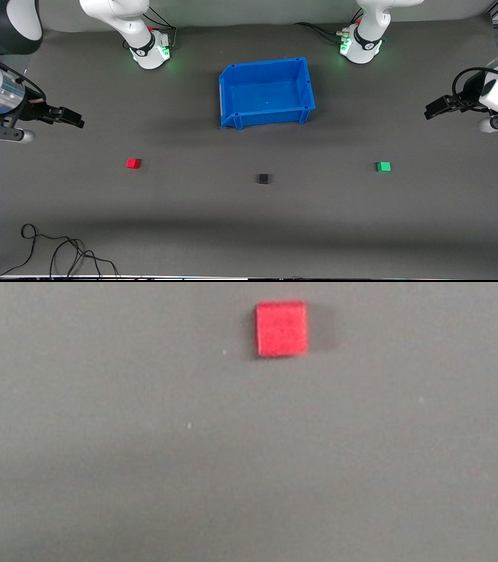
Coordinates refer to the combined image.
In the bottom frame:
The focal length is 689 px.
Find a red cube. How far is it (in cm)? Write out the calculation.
Location: (281, 328)
Edge pixels: (281, 302), (281, 357)
Size in pixels = 357 - 302 = 55 px
Physical size ≈ 4.3 cm
Distance from the camera = focal length × physical size / size in pixels = 689 × 4.3 / 55 = 53.9 cm
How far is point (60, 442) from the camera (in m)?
0.562
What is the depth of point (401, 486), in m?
0.573
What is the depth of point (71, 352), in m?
0.545
